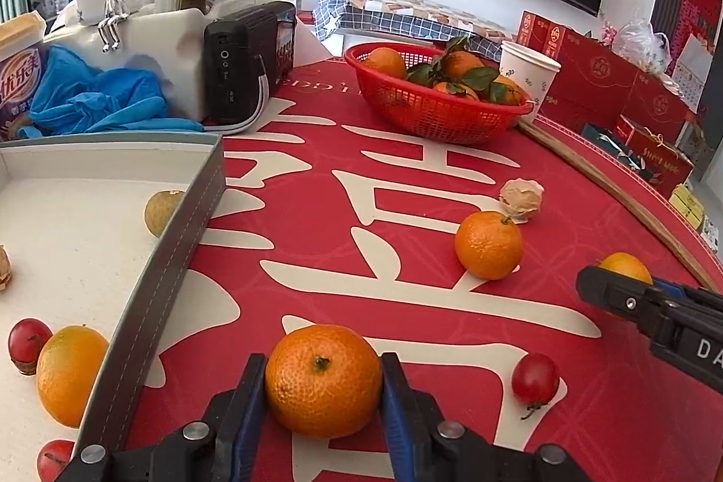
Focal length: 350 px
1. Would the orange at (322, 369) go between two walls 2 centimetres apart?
no
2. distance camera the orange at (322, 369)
9.8 centimetres
